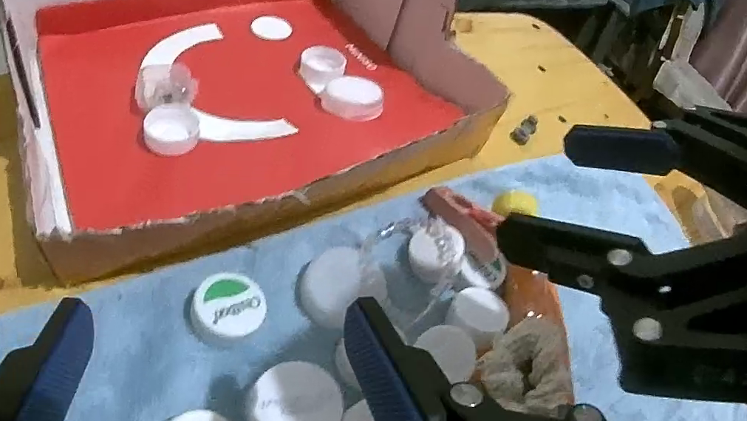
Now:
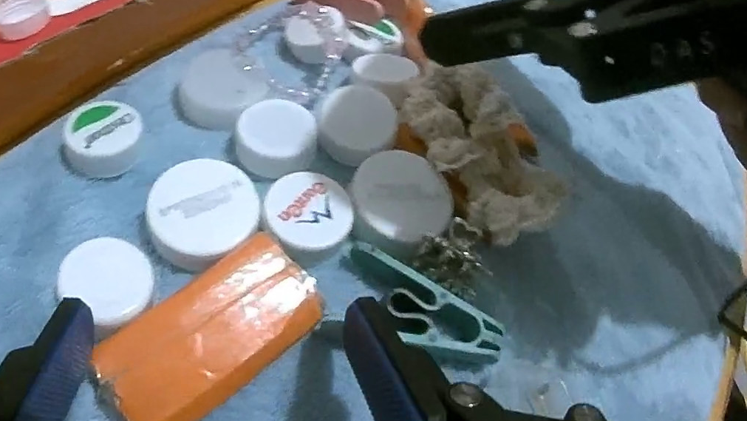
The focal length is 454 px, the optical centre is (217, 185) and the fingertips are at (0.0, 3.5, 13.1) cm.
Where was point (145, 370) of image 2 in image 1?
out of view
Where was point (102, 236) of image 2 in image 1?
[206, 408]
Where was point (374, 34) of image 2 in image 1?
[484, 266]
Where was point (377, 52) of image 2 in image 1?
[481, 287]
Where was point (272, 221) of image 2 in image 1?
out of view
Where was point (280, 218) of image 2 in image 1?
out of view
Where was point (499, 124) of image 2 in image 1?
[550, 402]
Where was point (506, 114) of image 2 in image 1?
[559, 394]
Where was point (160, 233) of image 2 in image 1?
out of view
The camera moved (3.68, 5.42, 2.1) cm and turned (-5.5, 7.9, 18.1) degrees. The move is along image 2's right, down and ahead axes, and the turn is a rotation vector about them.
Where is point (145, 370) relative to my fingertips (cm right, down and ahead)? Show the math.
Same point in image 1: out of view, so can't triangulate
Depth: about 11.9 cm
Right of the camera: about -2.0 cm
Down from the camera: about 5.2 cm
From the fingertips = (right, down, depth) - fingertips = (-2.0, 5.2, 11.9) - (0.0, 3.5, 13.1) = (-2.0, 1.7, -1.2) cm
Between the fingers? maybe
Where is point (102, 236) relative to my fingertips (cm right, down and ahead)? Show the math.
Same point in image 1: (206, 408)
Lens distortion: too large to triangulate
Depth: about 15.8 cm
Right of the camera = (x - centre x) * depth / focal length = (102 - 217) * 15.8 / 454 = -4.0 cm
Down from the camera = (y - centre y) * depth / focal length = (236 - 185) * 15.8 / 454 = 1.8 cm
From the fingertips = (right, down, depth) - fingertips = (-4.0, 1.8, 15.8) - (0.0, 3.5, 13.1) = (-4.0, -1.7, 2.7) cm
Between the fingers? no
